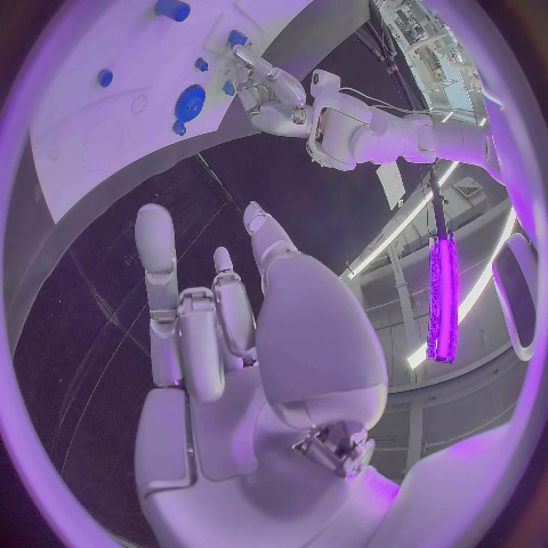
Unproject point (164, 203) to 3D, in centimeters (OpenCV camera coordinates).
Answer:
(-54.9, -29.4, 68.0)

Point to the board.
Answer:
[80,137]

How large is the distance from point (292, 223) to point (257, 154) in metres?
0.447

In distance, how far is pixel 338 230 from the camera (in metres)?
1.064

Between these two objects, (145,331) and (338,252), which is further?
(338,252)

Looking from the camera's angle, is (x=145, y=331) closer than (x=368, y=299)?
Yes

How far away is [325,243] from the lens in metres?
1.107

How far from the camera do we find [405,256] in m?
2.536

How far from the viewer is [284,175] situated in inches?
36.95

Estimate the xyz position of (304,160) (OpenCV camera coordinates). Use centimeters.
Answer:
(23.5, -59.1, 89.5)

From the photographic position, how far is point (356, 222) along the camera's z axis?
1032 millimetres

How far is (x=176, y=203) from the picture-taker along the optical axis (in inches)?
28.63

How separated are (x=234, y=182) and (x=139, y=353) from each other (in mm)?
957

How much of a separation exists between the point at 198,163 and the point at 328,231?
3.208 ft

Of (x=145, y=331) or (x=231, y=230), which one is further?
(x=231, y=230)

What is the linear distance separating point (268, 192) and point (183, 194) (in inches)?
21.44

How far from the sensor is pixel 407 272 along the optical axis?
231.9 centimetres

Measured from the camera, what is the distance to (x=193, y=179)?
812 millimetres
